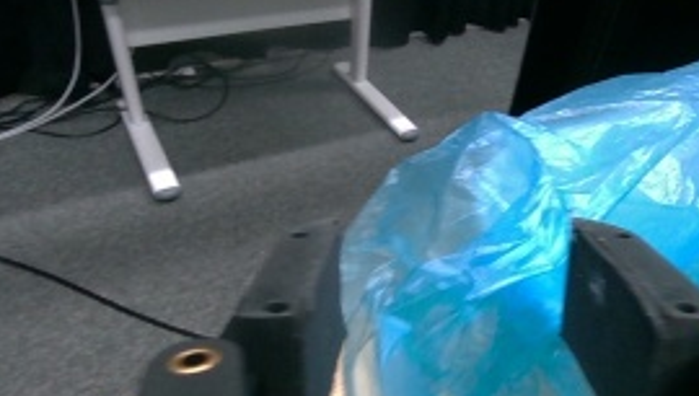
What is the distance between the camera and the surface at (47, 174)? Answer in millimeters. Estimated at 1577 millimeters.
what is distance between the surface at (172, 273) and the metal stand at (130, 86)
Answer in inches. The distance is about 24.5 inches.
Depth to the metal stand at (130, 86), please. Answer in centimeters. 165.9 centimeters from the camera.
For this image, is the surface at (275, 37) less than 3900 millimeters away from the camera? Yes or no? yes
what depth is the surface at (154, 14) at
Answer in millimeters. 1635 millimeters, roughly.
